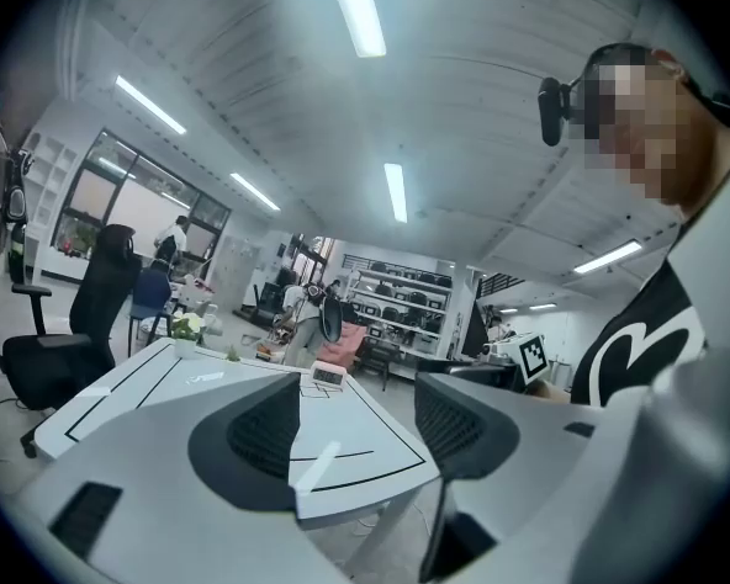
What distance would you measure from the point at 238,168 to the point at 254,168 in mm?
763

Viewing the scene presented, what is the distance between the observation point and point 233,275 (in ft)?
13.017

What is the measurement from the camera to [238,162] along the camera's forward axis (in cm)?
241.0

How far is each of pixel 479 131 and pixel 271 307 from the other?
5.570 metres

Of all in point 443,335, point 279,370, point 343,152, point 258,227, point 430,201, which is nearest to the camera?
point 279,370

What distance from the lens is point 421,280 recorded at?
357.5cm

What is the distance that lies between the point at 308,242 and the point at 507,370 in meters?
5.342

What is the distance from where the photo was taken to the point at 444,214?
276.6 cm

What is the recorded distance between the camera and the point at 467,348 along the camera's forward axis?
5.598 m

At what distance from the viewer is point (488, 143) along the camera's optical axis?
1.316 metres

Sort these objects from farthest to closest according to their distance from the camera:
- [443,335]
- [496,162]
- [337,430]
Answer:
[443,335], [496,162], [337,430]

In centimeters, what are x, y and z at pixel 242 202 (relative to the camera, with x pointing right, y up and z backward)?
(-316.7, 230.9, -398.0)

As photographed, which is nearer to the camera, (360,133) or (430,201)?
(360,133)

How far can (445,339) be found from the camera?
10.768ft

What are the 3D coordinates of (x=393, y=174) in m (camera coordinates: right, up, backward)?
(0.312, 1.234, -1.745)

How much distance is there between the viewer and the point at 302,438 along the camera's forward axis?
14.13 inches

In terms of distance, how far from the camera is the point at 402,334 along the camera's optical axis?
359.4 centimetres

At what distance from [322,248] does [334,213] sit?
1.444m

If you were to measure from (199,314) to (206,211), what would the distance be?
148.83 inches

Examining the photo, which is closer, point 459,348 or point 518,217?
point 518,217

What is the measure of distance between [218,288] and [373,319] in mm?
3614

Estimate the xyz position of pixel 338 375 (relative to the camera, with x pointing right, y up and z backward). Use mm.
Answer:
(-99, -319, -676)

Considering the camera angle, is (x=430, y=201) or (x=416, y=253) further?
(x=416, y=253)
